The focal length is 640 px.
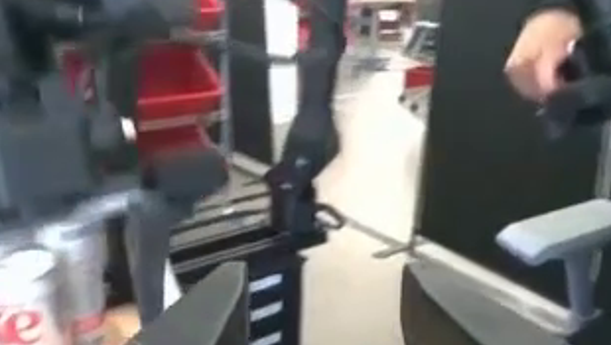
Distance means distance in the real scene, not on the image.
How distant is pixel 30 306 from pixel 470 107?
7.368 feet

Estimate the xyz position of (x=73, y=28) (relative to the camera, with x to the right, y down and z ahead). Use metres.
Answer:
(-0.106, -0.066, 0.287)

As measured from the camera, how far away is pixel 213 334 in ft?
0.249

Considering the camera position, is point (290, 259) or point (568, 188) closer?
point (290, 259)

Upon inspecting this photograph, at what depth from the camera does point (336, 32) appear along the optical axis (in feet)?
2.559

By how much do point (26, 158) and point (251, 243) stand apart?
0.562 m

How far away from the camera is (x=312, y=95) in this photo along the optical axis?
791 mm

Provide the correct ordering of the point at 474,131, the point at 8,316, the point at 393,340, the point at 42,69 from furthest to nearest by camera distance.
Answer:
the point at 474,131 → the point at 393,340 → the point at 8,316 → the point at 42,69

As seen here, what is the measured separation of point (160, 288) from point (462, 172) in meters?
2.392

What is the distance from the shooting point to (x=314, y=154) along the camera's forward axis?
0.805 m

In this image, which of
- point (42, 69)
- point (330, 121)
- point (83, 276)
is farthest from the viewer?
point (330, 121)

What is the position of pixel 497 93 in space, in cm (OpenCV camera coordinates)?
(70.6, -29.2, 240.5)

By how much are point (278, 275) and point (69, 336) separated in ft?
1.015

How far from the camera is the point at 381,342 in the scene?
2127 millimetres

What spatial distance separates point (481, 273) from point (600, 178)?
0.677m

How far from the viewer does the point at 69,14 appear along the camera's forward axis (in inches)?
11.13

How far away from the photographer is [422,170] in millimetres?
2825

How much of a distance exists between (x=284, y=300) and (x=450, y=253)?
6.687ft

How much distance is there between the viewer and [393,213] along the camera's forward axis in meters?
3.205

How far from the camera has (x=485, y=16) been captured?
2404 millimetres

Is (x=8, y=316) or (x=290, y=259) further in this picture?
(x=290, y=259)

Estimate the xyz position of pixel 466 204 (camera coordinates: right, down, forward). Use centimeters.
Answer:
(64.7, 12.8, 263.0)

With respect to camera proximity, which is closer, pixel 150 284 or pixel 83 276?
pixel 150 284
